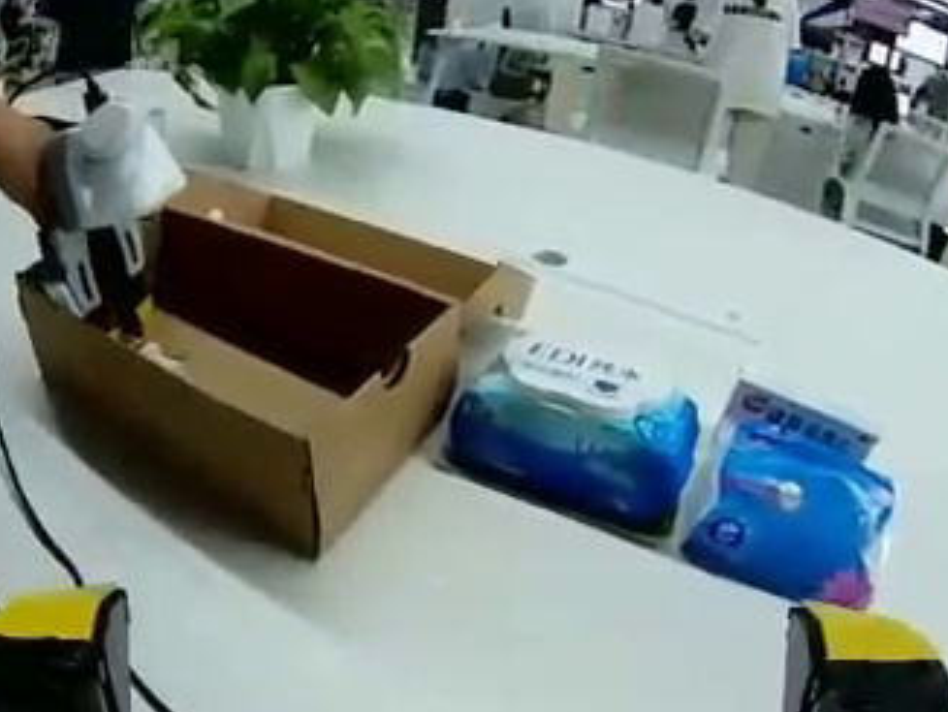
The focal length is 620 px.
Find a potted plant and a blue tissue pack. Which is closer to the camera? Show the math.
Potted plant: at (268, 50), depth ~ 70.1 cm
Blue tissue pack: at (559, 422), depth ~ 35.1 cm
Compare the depths: 35.1 < 70.1
Closer: blue tissue pack
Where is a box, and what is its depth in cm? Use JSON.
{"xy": [306, 326], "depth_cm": 44.5}
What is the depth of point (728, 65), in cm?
241.7
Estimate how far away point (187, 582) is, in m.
0.28
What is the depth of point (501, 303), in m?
0.46
